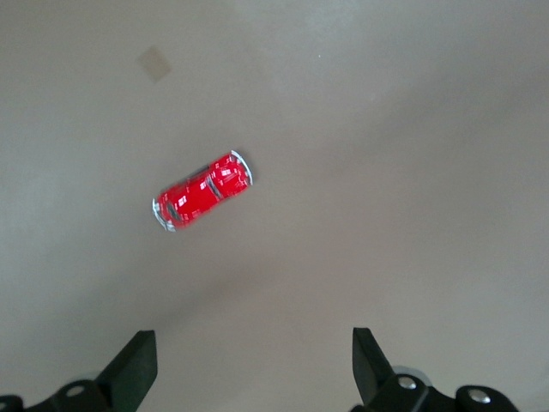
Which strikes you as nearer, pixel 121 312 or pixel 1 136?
pixel 1 136

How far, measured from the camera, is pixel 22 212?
14.14 inches

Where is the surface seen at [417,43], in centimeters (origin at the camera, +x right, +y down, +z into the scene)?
(16.0, -19.0, 37.7)

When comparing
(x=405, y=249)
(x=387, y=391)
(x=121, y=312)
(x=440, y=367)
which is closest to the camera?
(x=387, y=391)

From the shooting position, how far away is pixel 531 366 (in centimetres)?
54.4

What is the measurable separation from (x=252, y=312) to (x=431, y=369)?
1.001 ft

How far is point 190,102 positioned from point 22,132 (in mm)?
173

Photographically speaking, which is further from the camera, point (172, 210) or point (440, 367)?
point (440, 367)

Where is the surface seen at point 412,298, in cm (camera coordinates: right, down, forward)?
(19.2, 12.6, 47.0)

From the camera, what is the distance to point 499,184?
1.453 ft

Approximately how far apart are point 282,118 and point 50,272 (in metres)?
0.32

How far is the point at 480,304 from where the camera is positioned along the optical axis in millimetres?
493

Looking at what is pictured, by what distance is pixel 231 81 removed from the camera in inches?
14.09

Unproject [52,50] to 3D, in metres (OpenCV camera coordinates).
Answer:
(-0.221, -0.157, 0.324)

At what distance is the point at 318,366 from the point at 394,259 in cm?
18.8

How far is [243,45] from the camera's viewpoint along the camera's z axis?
35.0 centimetres

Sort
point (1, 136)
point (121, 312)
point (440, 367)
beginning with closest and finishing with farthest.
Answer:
point (1, 136), point (121, 312), point (440, 367)

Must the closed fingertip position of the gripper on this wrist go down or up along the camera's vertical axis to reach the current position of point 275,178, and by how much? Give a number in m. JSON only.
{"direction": "up", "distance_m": 0.099}

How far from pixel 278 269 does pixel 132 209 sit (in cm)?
19.0

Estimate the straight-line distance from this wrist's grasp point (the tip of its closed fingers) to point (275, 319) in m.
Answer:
0.29

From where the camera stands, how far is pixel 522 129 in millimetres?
426

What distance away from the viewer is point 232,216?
1.308 feet

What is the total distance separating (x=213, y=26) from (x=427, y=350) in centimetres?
52.4

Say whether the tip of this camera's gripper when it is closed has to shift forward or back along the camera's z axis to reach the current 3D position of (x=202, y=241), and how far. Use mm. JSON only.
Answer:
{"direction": "forward", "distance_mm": 237}

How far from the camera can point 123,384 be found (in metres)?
0.12

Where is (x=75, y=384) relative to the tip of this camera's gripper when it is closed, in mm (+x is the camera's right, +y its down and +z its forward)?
(-54, -6, -59)

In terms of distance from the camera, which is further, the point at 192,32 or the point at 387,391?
the point at 192,32
